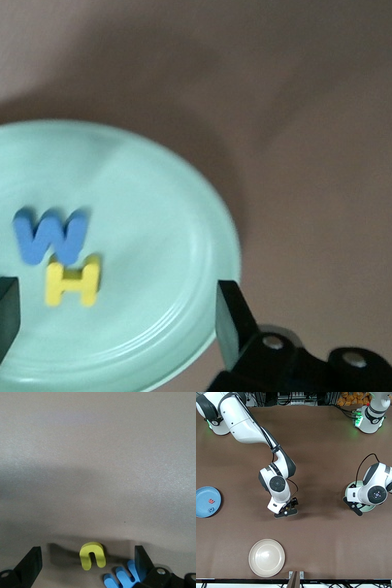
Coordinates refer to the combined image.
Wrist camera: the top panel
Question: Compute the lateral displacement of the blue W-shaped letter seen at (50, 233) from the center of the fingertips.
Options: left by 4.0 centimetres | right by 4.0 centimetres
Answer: left by 4.0 centimetres

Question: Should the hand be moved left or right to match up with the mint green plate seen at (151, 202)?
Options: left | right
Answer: right

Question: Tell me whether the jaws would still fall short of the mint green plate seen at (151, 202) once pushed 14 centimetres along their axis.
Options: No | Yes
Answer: No

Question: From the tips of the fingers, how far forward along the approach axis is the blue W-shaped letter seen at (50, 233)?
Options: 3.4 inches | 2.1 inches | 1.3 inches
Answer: 2.1 inches

